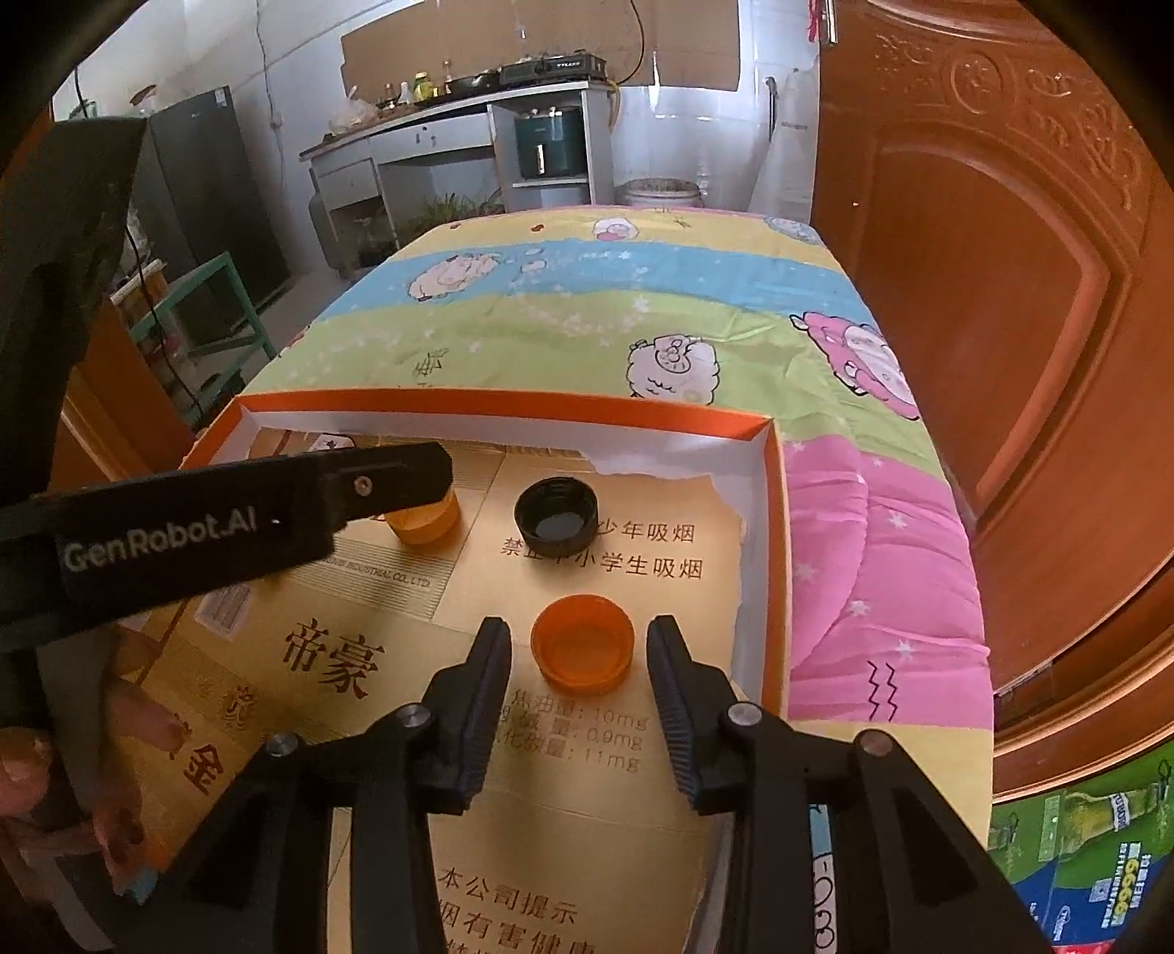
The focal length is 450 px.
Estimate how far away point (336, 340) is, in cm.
31.3
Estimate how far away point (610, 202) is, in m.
1.404
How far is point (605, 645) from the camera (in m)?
0.134
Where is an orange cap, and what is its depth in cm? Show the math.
Position in the image: (580, 641)
Edge pixels: (531, 644), (633, 644)
Apparent size = 633 − 531 = 102 px
True size ≈ 3.1 cm
Distance from the camera = focal length × true size / apparent size = 450 × 3.1 / 102 = 13.7 cm
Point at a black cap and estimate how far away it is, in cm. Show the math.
Position in the image: (556, 511)
Edge pixels: (514, 516), (597, 516)
Apparent size = 597 − 514 = 83 px
True size ≈ 3.0 cm
Distance from the camera = focal length × true size / apparent size = 450 × 3.0 / 83 = 16.3 cm
